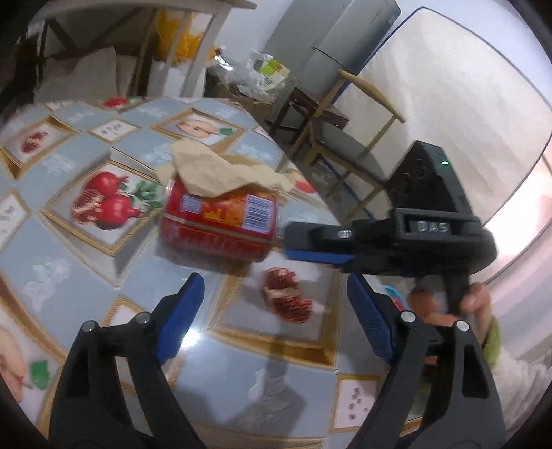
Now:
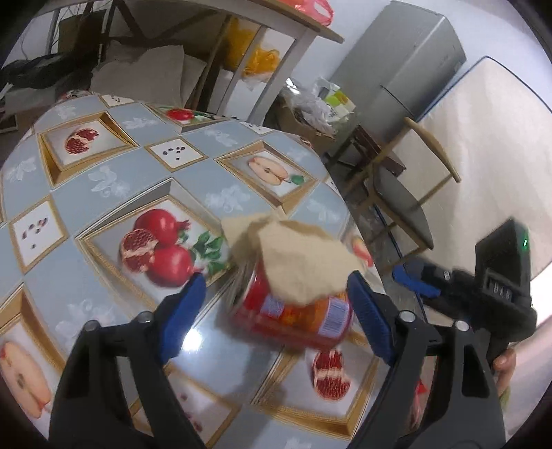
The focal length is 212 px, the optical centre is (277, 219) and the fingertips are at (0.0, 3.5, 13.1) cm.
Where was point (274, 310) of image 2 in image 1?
[192, 207]
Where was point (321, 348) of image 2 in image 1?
[257, 253]
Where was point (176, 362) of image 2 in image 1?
[125, 293]
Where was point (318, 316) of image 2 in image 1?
[238, 212]
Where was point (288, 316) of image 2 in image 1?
[207, 213]
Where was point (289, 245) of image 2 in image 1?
[197, 149]
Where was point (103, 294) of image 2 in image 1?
[60, 247]
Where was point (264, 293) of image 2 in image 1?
[182, 195]
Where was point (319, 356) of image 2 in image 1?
[267, 275]
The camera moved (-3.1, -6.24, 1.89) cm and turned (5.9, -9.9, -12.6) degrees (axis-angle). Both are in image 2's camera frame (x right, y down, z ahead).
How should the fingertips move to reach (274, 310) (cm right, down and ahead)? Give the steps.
Match in image 1: (192, 207)
Lens distortion: too large to triangulate
Depth by eye ≈ 13.0 cm
Right of the camera ≈ -0.2 cm
Down from the camera ≈ 6.0 cm
Offset = (right, down, depth) − fingertips = (-0.2, 6.0, 13.0) − (0.0, 3.5, 13.1) = (-0.2, 2.5, -0.1) cm
Between the fingers? no
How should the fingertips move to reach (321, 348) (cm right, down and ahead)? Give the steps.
Match in image 1: (257, 253)
Lens distortion: too large to triangulate
Depth by eye ≈ 14.4 cm
Right of the camera ≈ 3.6 cm
Down from the camera ≈ 10.3 cm
Offset = (right, down, depth) − fingertips = (3.6, 10.3, 14.4) − (0.0, 3.5, 13.1) = (3.6, 6.8, 1.3) cm
Between the fingers? no
